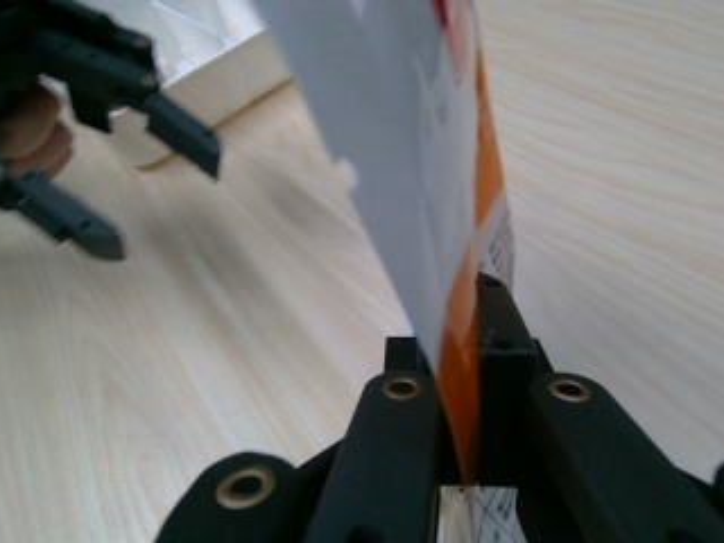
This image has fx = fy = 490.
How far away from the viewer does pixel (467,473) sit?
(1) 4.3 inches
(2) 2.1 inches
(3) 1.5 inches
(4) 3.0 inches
4
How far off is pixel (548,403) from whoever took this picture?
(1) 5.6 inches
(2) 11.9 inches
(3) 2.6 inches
3
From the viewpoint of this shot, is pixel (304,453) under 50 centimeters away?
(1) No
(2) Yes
2
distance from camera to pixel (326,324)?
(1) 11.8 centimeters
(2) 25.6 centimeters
2
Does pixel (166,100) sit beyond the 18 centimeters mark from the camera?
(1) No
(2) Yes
2
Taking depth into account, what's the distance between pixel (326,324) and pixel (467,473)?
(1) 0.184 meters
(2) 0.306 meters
1
